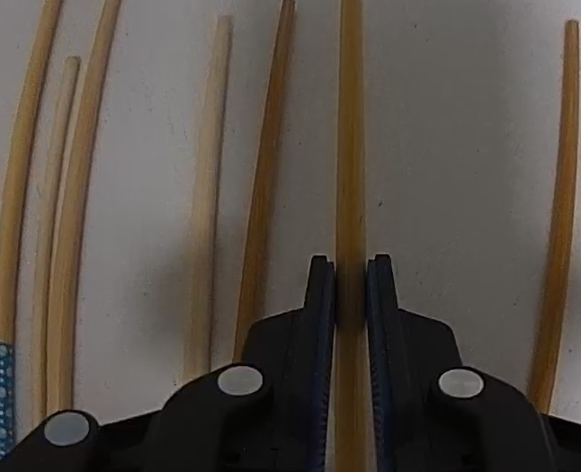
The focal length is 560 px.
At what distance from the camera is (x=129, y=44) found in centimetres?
17.8

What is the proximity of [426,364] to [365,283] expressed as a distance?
0.133ft

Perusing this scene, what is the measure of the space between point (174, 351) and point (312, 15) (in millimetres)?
114

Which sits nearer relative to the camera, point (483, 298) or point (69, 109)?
point (483, 298)

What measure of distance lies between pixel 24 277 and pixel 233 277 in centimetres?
7.3

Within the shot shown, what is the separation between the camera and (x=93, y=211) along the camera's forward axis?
6.75 inches

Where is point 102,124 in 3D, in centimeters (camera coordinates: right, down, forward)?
(-6.3, -3.5, 17.5)

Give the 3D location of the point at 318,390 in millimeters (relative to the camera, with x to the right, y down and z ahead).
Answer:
(4, 25, 88)

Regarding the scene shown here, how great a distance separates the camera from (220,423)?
7.7cm

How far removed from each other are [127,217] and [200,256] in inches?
1.07

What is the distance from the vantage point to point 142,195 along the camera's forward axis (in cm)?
17.0

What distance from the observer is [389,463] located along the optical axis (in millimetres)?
75

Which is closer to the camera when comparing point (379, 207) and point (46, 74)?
point (379, 207)

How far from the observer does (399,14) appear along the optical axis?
0.17 m

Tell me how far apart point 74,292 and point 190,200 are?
0.162 ft

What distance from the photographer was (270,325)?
0.10m

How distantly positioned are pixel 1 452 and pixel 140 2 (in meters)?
0.17

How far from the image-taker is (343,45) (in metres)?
0.16

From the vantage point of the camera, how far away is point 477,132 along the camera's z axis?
159mm

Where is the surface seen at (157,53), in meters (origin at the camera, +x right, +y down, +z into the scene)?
(-0.046, -0.060, 0.175)

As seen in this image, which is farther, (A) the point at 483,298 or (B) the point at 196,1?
(B) the point at 196,1
